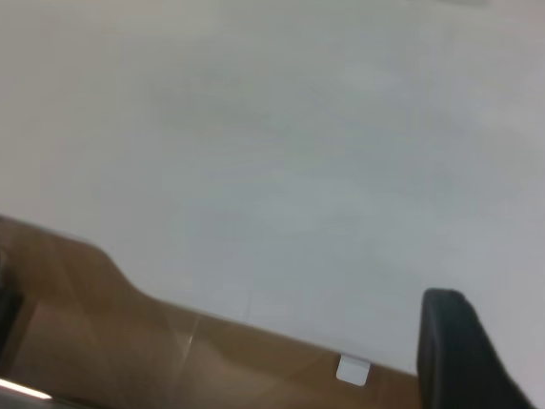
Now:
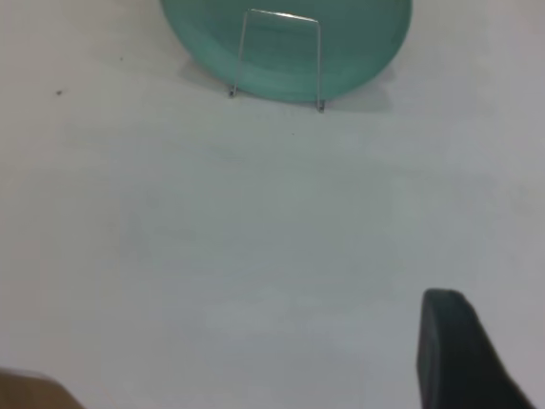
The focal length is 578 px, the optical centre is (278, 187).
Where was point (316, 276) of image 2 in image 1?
[373, 181]
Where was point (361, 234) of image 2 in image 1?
[428, 142]
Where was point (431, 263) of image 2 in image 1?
[497, 184]
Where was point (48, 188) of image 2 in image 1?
[105, 46]
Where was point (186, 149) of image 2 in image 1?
[252, 22]
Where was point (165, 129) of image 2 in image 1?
out of view
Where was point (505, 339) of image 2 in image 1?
out of view
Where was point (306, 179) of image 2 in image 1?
[377, 74]
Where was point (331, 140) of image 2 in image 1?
[412, 32]
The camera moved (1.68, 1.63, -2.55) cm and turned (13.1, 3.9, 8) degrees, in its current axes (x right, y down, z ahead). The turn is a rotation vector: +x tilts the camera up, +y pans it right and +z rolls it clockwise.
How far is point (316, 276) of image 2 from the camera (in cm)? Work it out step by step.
Same point in image 1: (373, 181)
Lens distortion: small
With the camera's turn undone = (373, 181) rotated by (-13.1, -3.9, -8) degrees = (342, 303)
Shift in y = 303 − 276 = 27 px
Pixels from centre = 303 − 187 = 116 px
Depth = (focal length × move down − pixels from centre × move ahead) ÷ shift = (578 × 1.63 − 116 × (-2.55)) ÷ 27 = (942.14 − (-295.8)) ÷ 27 = 1237.94 ÷ 27 = 45.8 cm
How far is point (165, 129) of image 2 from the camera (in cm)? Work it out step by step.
Same point in image 1: out of view, so can't triangulate
Depth by eye ≈ 52.2 cm
